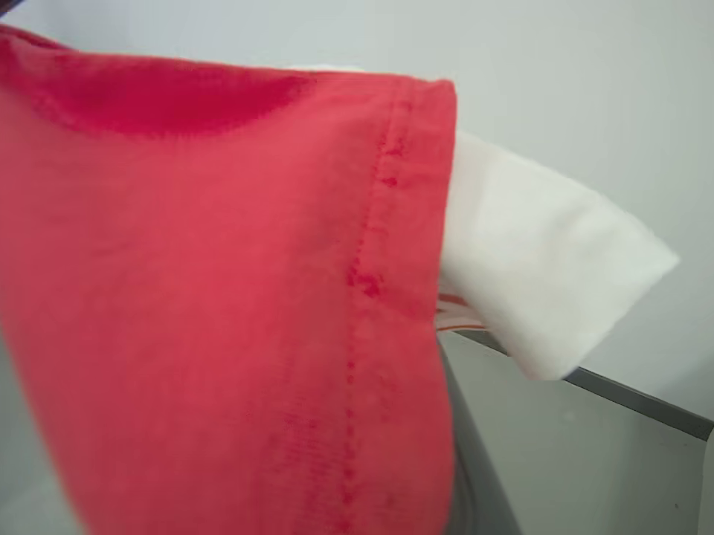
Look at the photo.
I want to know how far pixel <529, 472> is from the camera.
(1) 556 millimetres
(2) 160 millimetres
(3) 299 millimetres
1
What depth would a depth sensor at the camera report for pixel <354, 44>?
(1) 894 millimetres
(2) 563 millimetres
2
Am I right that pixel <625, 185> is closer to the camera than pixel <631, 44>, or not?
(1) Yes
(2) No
2
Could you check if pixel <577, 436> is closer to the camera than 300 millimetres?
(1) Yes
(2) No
2
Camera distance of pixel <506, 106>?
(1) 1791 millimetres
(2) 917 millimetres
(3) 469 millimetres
3
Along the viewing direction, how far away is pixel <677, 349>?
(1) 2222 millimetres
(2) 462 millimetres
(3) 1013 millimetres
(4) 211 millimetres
2
